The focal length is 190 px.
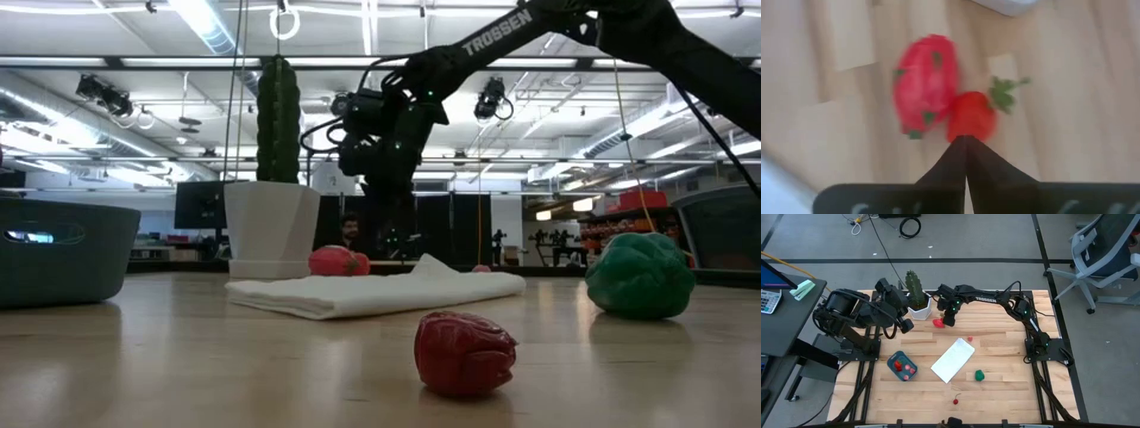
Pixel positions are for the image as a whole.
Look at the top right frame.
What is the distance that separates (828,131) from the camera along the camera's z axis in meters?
0.180

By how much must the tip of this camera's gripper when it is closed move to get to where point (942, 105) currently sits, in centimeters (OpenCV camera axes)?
(-1.5, -2.0, 2.2)

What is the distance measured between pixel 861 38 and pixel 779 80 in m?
0.095

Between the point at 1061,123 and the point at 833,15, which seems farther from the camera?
the point at 833,15

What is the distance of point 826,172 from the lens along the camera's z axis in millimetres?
179

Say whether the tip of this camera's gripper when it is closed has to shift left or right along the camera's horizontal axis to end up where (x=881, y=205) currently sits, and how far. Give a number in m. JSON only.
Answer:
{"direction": "left", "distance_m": 0.023}

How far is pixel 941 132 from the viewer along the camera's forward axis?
0.542 ft

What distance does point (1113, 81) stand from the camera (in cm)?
14.8

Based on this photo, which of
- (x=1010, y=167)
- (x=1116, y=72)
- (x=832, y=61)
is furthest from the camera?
(x=832, y=61)

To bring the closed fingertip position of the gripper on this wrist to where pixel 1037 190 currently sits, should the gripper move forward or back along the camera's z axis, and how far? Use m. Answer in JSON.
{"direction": "back", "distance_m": 0.072}

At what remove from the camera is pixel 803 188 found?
0.580 ft

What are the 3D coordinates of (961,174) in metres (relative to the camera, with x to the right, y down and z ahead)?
(0.004, 0.022, 0.064)

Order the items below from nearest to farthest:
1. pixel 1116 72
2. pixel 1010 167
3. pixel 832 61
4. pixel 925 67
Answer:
pixel 1010 167
pixel 925 67
pixel 1116 72
pixel 832 61

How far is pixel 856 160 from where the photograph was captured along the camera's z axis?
0.175 meters

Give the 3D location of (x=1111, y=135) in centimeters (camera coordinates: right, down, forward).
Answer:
(12.6, 2.1, 14.8)

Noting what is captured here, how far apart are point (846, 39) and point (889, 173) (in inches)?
5.07

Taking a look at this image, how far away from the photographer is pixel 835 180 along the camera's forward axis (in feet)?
0.582

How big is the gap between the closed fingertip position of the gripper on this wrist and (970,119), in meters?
0.025

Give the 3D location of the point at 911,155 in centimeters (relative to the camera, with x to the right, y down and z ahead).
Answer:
(-3.3, 4.1, 16.8)

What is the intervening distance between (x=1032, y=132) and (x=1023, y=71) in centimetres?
5.1

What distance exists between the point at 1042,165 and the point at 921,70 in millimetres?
121

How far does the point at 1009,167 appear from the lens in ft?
0.224

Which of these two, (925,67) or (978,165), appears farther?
(925,67)

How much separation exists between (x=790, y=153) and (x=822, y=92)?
6.7cm

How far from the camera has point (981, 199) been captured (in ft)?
0.240

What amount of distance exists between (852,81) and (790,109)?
71mm
